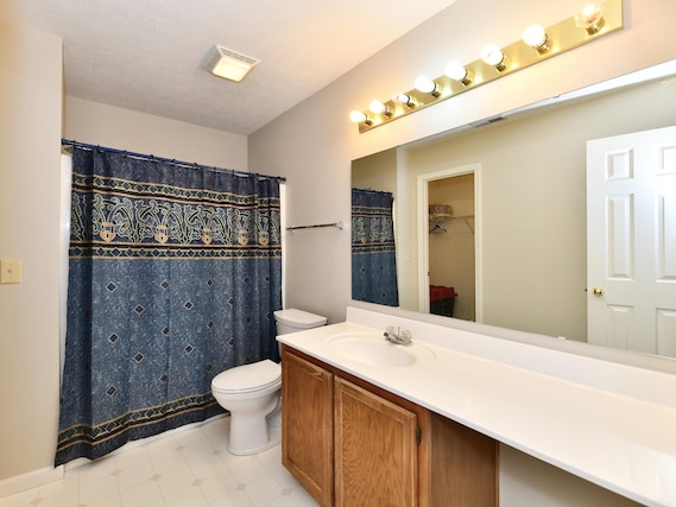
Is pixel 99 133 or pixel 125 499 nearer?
pixel 125 499

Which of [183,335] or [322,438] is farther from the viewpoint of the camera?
[183,335]

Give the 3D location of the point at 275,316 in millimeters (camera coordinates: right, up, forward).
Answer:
(-485, -478, 2367)

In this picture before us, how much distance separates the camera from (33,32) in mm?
1553

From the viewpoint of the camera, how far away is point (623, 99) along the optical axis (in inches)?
41.7

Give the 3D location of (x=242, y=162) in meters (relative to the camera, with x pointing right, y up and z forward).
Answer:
(-0.95, 0.91, 3.08)

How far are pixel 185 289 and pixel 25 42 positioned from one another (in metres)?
1.55

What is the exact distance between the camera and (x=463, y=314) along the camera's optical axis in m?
1.47

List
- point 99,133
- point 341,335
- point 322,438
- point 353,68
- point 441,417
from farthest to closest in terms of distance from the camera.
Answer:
1. point 99,133
2. point 353,68
3. point 341,335
4. point 322,438
5. point 441,417

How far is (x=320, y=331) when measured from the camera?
5.70 feet

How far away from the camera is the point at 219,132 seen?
291 centimetres

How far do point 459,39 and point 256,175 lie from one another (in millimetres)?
1572

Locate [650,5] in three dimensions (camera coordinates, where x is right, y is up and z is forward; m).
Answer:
(0.96, 0.77, 1.02)

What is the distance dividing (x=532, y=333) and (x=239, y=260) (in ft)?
6.19

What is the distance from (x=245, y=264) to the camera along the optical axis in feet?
7.89

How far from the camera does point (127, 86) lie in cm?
210

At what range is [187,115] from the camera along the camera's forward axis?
2.58 m

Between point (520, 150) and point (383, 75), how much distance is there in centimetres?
92

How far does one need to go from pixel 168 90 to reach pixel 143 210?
0.92 metres

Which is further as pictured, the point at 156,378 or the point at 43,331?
the point at 156,378

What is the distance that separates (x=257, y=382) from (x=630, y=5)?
2250 mm

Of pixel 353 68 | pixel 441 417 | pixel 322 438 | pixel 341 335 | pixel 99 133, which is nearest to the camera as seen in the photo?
pixel 441 417

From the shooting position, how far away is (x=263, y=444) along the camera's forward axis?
1911mm
